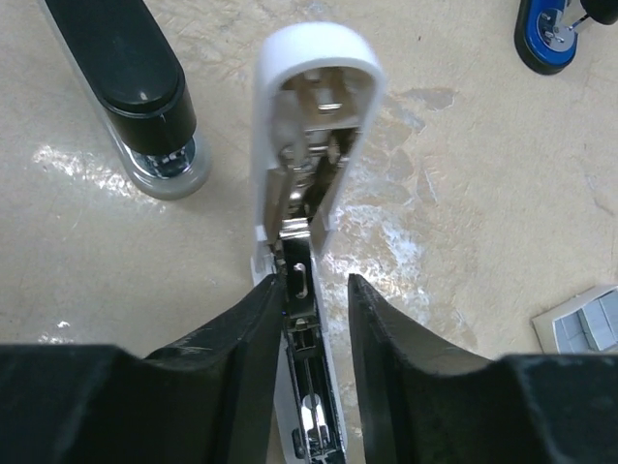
If I'm looking through this camera, how far away is the spot at pixel (370,420)? Reply in plain English.
Answer: The camera is separated from the spot at pixel (370,420) by 9.7 cm.
The spot at pixel (119,263) is how far from the camera? Reply in plain English.
Answer: The depth of the spot at pixel (119,263) is 16.7 cm.
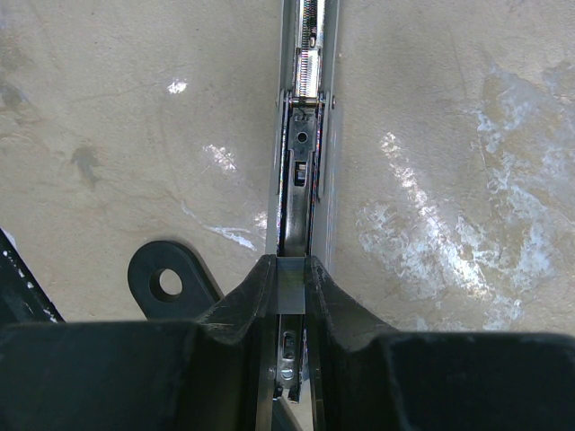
If I'm looking through this camera, how far away is the spot at pixel (487,302)? Reply in plain English.
Answer: The camera is separated from the spot at pixel (487,302) by 17.5 cm.
The spot at pixel (252,131) is how far from the camera? Reply in plain English.
Answer: The depth of the spot at pixel (252,131) is 17.9 cm.
